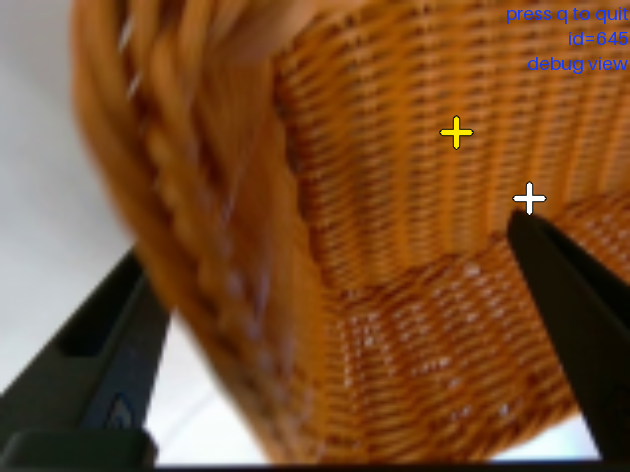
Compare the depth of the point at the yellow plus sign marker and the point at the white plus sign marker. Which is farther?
point at the white plus sign marker
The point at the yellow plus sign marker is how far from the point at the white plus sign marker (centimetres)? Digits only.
6.6
